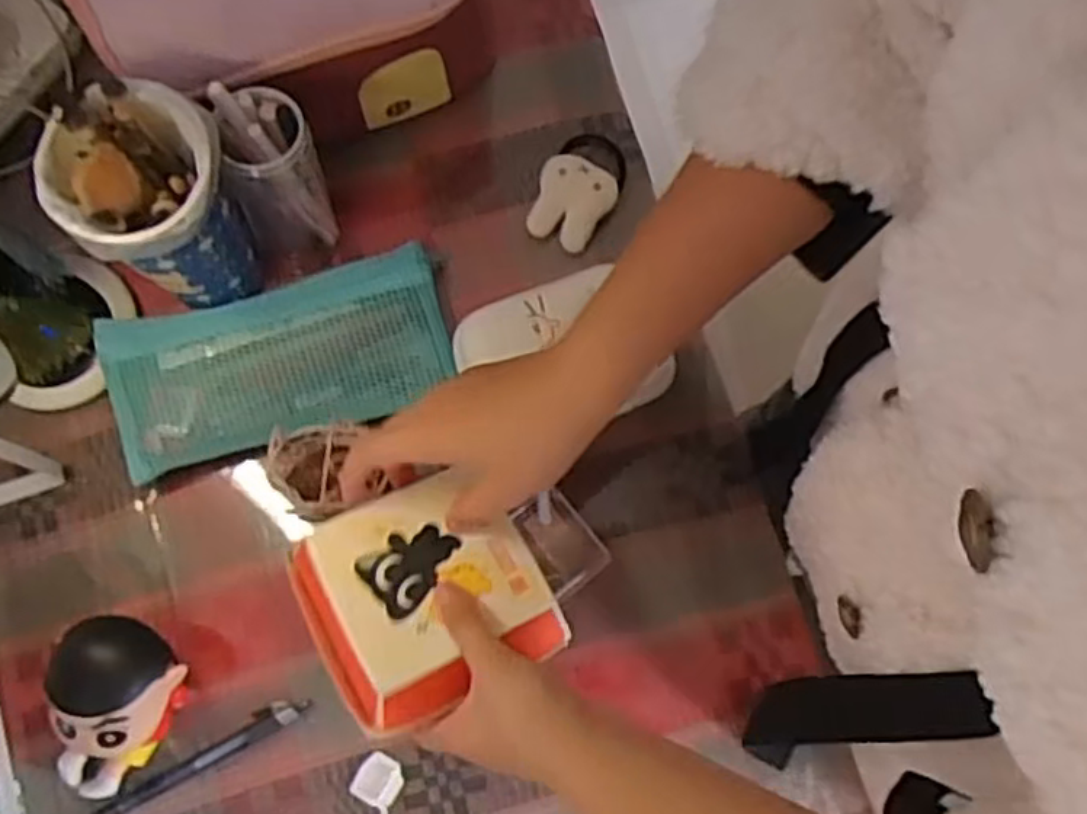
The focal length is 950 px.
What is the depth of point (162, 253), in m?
0.478
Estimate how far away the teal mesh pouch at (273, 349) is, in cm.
58.9
